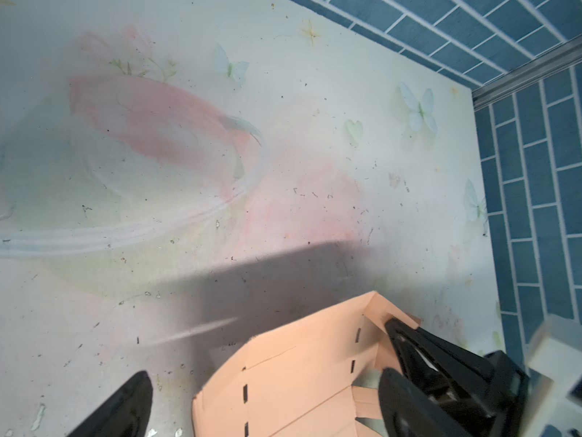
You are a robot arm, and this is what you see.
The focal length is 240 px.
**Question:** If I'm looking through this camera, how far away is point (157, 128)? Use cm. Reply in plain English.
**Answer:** The depth of point (157, 128) is 23.0 cm.

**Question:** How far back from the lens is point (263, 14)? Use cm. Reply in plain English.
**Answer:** Seen from the camera, point (263, 14) lies at a depth of 32.6 cm.

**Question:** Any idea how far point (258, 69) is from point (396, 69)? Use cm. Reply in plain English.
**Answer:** From point (258, 69) to point (396, 69) it is 28.7 cm.

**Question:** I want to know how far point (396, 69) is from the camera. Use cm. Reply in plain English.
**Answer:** Point (396, 69) appears at a camera distance of 47.4 cm.

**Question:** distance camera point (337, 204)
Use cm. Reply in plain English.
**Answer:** Point (337, 204) lies at roughly 34.7 cm from the camera.

